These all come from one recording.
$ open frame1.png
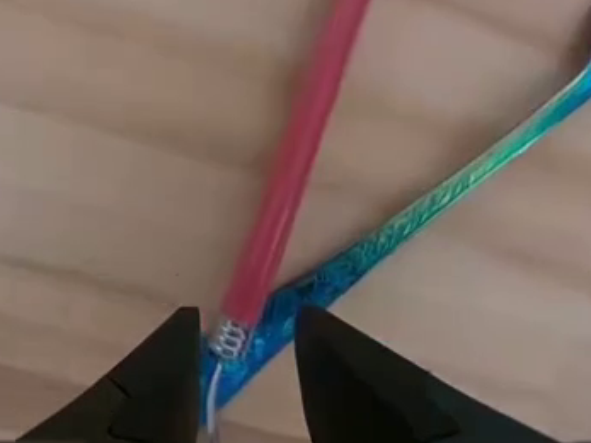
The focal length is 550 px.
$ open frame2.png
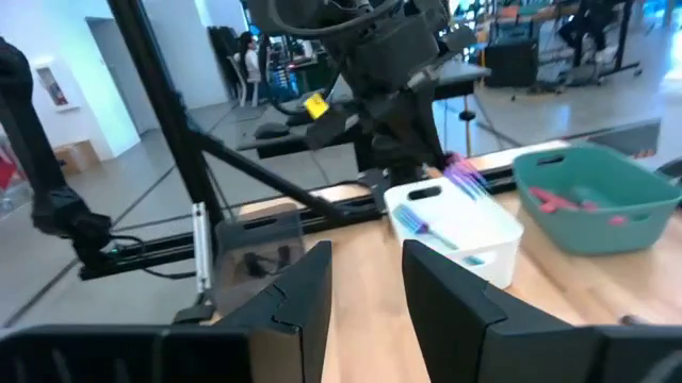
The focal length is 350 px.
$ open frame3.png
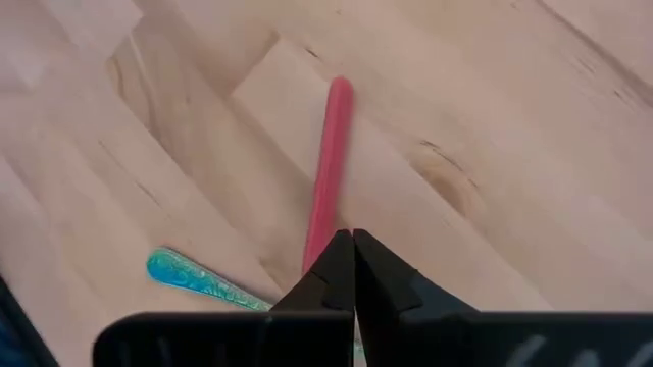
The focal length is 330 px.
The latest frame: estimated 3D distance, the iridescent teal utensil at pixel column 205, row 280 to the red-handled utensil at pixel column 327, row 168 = 9cm
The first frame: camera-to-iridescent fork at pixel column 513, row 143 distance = 15cm
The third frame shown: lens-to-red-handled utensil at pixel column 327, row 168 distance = 16cm
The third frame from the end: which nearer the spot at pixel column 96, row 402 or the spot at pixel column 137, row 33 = the spot at pixel column 96, row 402
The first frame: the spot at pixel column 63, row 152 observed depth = 13cm
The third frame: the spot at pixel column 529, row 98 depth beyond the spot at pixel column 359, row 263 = 6cm
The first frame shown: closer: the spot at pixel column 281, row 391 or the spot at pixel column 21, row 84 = the spot at pixel column 21, row 84
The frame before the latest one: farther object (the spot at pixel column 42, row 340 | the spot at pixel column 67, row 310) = the spot at pixel column 67, row 310
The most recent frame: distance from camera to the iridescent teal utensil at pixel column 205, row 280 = 18cm
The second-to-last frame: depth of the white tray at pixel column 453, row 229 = 56cm
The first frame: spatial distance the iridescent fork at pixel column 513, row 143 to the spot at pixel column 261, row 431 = 10cm
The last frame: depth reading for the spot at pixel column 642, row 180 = 13cm
